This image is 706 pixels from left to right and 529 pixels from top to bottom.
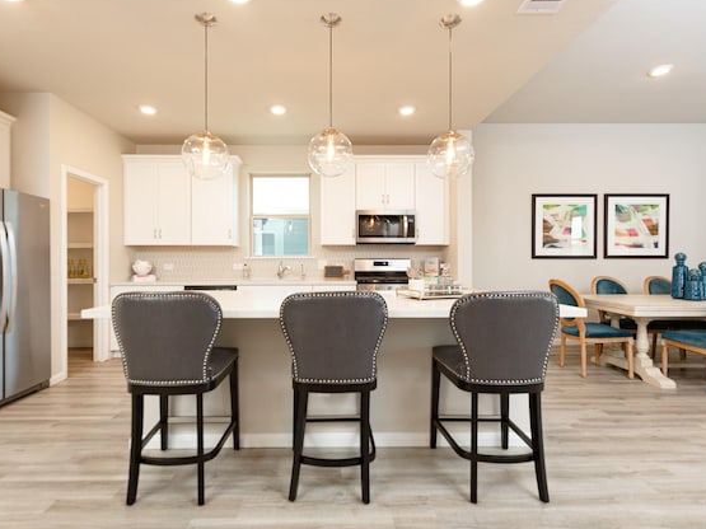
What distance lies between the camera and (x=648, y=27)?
10.4 ft

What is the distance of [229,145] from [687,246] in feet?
19.9

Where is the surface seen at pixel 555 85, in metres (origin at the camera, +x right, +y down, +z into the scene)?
(2.01, -1.78, 4.20)

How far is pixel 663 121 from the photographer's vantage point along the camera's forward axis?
539cm

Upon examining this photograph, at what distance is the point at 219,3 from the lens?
236cm

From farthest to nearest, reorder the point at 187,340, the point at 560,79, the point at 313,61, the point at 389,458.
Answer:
the point at 560,79 > the point at 313,61 > the point at 389,458 > the point at 187,340

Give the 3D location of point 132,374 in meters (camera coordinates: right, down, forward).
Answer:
(-0.98, 0.49, 1.78)

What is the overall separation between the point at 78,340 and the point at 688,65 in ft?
23.6

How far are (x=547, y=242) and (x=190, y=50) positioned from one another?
15.1 feet

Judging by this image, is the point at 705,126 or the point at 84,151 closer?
the point at 84,151

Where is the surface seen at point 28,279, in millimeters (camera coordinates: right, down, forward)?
(-2599, 118, 3178)

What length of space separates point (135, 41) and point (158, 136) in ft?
7.72

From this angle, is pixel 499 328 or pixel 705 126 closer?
pixel 499 328

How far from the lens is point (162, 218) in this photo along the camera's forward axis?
4868 millimetres

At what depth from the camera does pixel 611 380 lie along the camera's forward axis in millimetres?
3872

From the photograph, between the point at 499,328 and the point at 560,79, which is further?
the point at 560,79

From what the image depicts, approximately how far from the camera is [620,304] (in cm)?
383

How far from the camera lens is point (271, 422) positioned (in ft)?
7.94

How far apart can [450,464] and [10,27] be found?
149 inches

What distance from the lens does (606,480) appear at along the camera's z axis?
2139mm

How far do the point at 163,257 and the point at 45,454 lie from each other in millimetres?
3190

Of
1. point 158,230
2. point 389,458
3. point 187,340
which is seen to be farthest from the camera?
point 158,230

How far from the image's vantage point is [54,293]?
358cm
